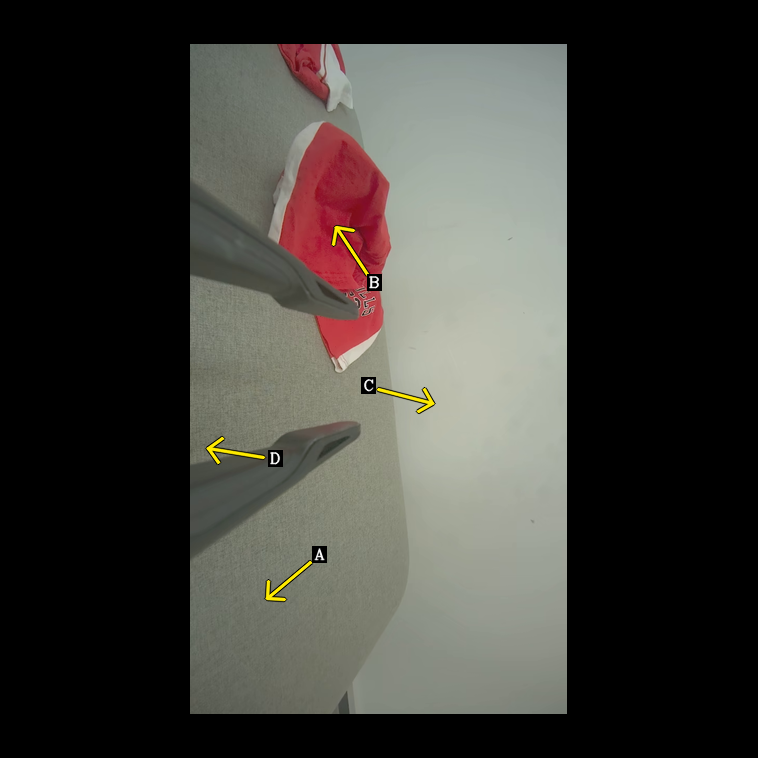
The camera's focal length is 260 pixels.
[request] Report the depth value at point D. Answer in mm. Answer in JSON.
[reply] {"estimate_mm": 193}
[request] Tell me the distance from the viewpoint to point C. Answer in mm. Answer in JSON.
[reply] {"estimate_mm": 591}
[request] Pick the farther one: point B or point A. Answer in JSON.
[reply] {"estimate": "point B"}
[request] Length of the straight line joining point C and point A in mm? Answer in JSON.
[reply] {"estimate_mm": 473}
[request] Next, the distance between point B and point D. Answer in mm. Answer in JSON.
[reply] {"estimate_mm": 257}
